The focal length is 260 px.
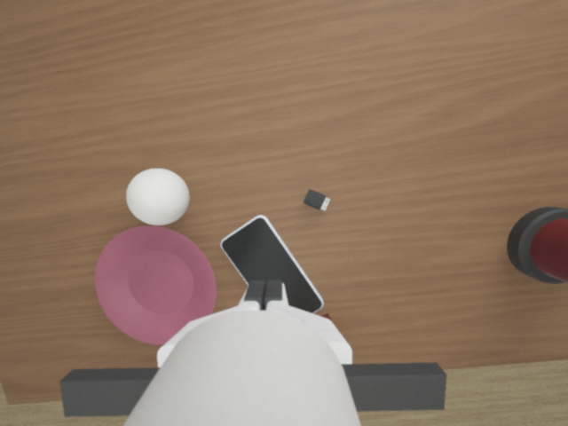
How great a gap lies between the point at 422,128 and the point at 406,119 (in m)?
0.02

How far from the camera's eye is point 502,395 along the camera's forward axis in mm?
1198

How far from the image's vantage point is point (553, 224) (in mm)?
285

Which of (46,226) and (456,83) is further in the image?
(46,226)

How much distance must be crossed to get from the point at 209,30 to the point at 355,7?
171 mm

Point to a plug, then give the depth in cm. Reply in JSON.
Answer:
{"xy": [316, 200], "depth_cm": 31.7}

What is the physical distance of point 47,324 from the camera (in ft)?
1.25

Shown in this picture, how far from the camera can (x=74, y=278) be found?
365mm

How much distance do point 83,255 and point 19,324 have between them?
15.8 cm

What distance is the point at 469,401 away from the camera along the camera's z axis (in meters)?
1.21

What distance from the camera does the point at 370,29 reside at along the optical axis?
29.4 cm

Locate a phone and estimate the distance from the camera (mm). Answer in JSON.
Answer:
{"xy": [270, 263], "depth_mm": 334}

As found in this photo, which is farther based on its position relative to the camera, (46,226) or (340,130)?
(46,226)

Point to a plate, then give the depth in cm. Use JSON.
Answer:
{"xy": [153, 283], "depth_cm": 35.4}

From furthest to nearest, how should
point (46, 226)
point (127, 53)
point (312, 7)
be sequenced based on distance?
point (46, 226)
point (127, 53)
point (312, 7)

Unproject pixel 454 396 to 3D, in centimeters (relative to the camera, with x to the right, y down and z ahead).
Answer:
(80.4, 86.2, 121.5)

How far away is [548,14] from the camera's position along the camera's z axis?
0.28m

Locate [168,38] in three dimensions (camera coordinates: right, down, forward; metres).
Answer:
(-0.139, -0.210, 0.311)

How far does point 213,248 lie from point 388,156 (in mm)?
251

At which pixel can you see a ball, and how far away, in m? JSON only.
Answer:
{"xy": [157, 196], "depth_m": 0.274}

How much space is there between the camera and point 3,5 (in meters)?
0.32
